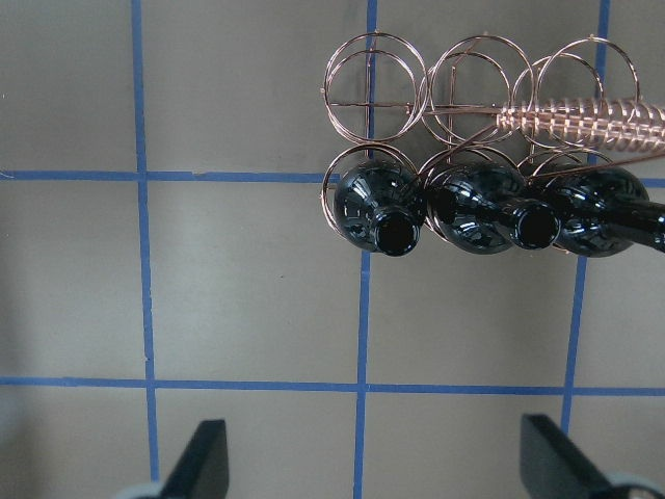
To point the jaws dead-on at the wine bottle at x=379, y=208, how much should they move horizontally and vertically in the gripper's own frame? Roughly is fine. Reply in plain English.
It needs 16 mm to the right and 67 mm up.
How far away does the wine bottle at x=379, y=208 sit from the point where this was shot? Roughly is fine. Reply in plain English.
It's roughly 302 mm from the lens.
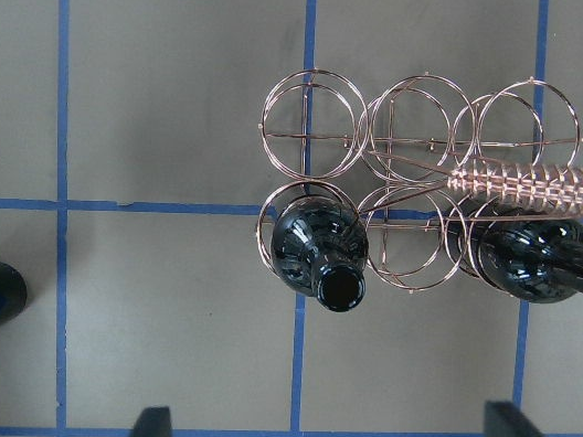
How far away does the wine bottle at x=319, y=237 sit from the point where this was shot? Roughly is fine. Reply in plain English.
It's roughly 350 mm from the lens.
